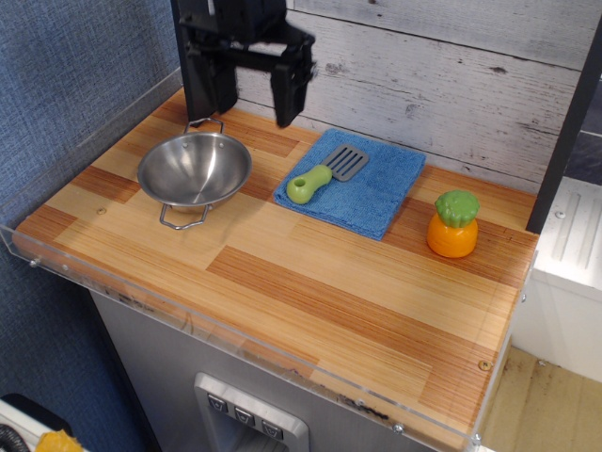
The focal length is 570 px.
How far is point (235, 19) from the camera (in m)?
0.365
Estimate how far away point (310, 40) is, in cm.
36.0
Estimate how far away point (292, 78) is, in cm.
37.5
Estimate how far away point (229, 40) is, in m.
0.375
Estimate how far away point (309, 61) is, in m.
0.373
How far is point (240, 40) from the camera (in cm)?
37.2
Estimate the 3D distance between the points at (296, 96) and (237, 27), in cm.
6.4
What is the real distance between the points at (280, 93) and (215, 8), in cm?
6.8
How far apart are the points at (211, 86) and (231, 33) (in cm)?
4.9
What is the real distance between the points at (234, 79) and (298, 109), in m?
0.058
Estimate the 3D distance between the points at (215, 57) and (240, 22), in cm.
4.6
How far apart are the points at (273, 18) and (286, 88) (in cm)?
4.9
